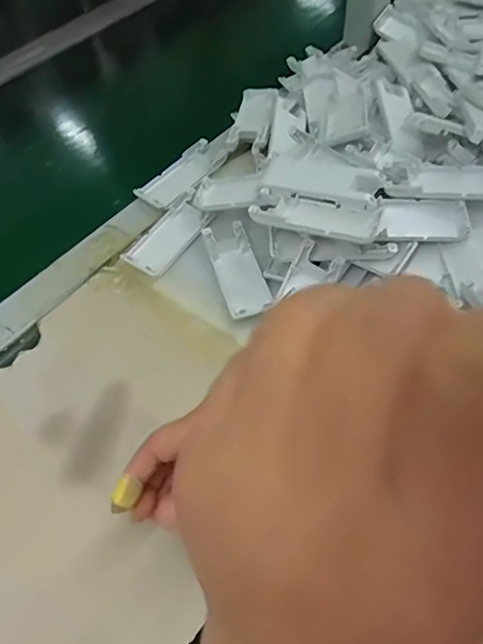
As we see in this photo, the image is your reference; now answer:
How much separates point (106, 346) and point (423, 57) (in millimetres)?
453

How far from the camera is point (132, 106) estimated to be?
1547mm

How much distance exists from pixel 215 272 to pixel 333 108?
207 millimetres

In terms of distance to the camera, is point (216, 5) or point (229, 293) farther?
point (216, 5)

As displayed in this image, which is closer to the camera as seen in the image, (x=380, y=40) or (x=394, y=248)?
(x=394, y=248)

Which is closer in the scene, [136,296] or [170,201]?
[136,296]

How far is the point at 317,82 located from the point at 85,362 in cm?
38.4

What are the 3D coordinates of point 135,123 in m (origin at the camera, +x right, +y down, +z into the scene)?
(-0.328, -0.612, 1.582)

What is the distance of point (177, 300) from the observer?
44.7cm

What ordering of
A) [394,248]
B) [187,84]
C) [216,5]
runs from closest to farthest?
1. [394,248]
2. [216,5]
3. [187,84]

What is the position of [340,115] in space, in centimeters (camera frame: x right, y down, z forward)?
(9.5, -19.7, 48.9)

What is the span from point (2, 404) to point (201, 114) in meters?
1.422

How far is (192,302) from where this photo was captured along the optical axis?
1.461 feet

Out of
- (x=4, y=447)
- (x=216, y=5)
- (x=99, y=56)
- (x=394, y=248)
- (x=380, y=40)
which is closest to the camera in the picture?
(x=4, y=447)

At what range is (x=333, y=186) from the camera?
1.408 feet

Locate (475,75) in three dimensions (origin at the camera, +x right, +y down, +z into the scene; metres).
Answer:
(0.240, -0.253, 0.525)

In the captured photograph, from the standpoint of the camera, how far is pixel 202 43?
56.12 inches

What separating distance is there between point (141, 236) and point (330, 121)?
0.214 meters

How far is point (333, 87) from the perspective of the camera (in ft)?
1.779

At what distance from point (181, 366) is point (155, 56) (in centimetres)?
129.7

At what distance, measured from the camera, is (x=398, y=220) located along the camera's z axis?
428 mm

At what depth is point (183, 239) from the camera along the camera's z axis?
47.2 cm

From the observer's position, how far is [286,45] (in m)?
1.421
